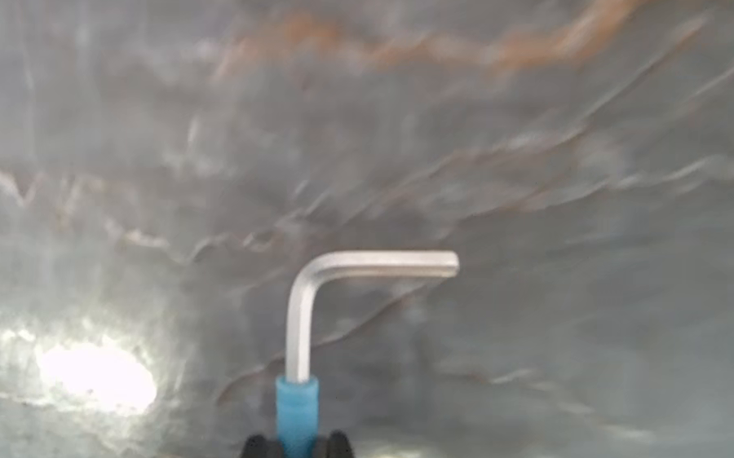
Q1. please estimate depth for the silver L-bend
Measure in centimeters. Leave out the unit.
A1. 11.0

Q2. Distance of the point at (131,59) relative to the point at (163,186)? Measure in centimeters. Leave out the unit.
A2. 2.4

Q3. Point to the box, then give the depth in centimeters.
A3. Can't see any box

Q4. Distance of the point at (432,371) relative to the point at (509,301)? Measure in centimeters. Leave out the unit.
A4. 2.0

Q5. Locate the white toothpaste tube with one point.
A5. Not in this picture

